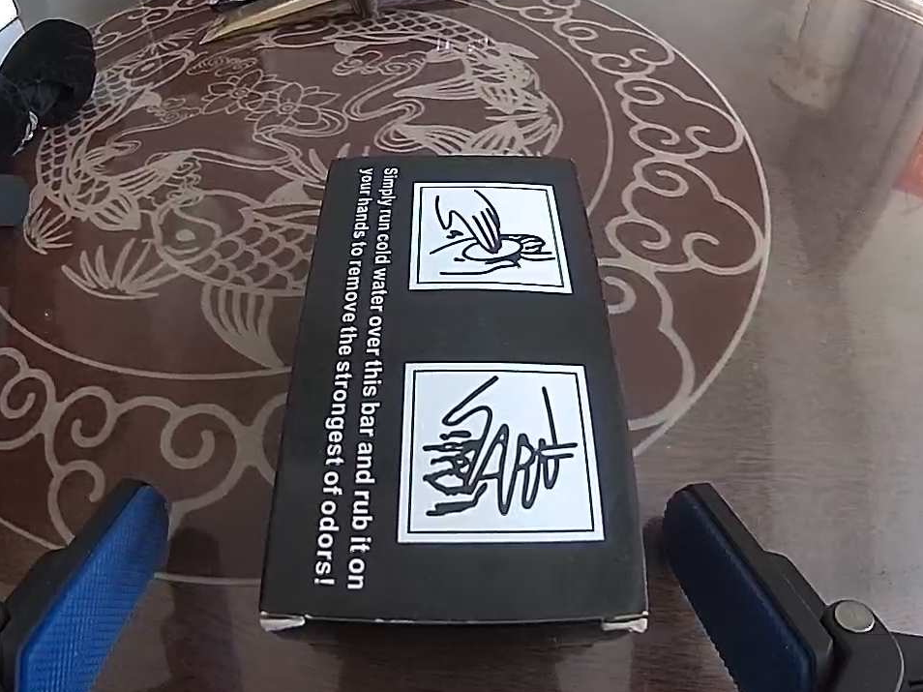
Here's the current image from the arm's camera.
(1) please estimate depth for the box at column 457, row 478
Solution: 8.5 cm
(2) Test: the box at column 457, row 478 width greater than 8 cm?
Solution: no
